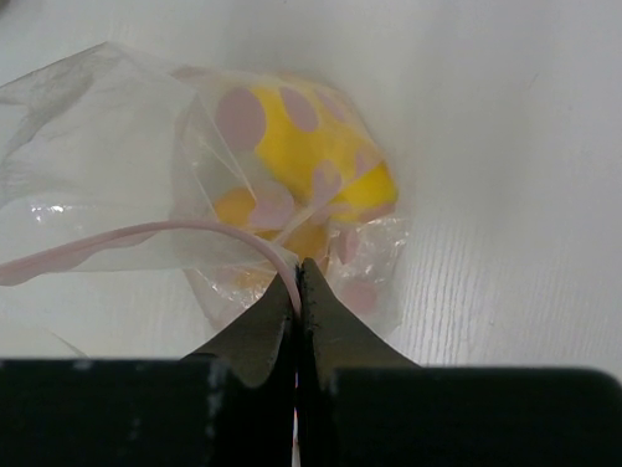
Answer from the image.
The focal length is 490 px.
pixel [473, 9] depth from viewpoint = 33 cm
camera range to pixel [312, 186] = 32 cm
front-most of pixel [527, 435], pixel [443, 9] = pixel [527, 435]
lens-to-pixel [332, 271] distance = 33 cm
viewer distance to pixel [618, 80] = 32 cm
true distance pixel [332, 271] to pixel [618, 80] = 22 cm
